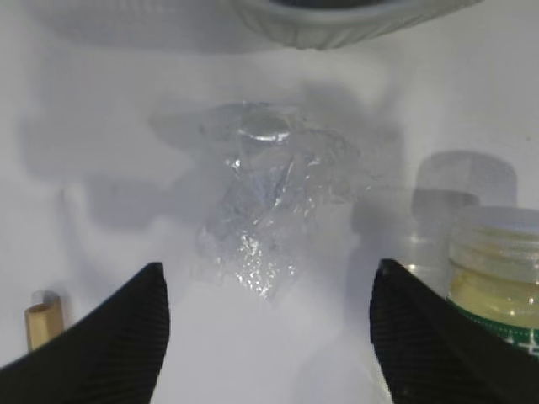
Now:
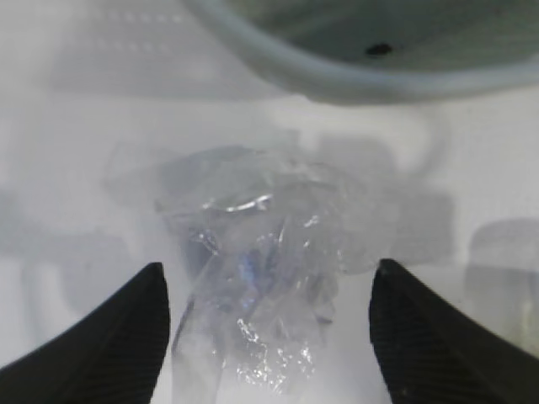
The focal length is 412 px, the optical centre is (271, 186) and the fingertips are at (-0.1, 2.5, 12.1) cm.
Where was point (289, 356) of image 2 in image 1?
[277, 269]
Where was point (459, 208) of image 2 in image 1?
[408, 141]
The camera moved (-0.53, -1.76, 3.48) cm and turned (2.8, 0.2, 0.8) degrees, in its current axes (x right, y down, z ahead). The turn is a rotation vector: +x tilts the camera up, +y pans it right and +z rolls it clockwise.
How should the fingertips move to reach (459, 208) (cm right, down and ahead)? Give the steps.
Same point in image 1: (408, 141)
Lens distortion: small
Corrected for the turn = (408, 141) rotated by (-2.8, -0.2, -0.8) degrees = (405, 159)
Disparity in x = 405 − 459 = -54 px
Pixels from centre = 405 − 271 = 134 px
Depth = (focal length × move right − pixels from centre × move ahead) ÷ disparity = (412 × (-0.53) − 134 × 3.48) ÷ (-54) = (-218.36 − 466.32) ÷ (-54) = -684.68 ÷ (-54) = 12.7 cm
Right of the camera = (x − centre x) × depth ÷ focal length = (459 − 271) × 12.7 ÷ 412 = 5.8 cm
Down from the camera = (y − centre y) × depth ÷ focal length = (208 − 186) × 12.7 ÷ 412 = 0.7 cm
Offset = (right, down, depth) − fingertips = (5.8, 0.7, 12.7) − (-0.1, 2.5, 12.1) = (5.9, -1.8, 0.6) cm
Would closing now pinch that exact spot? no
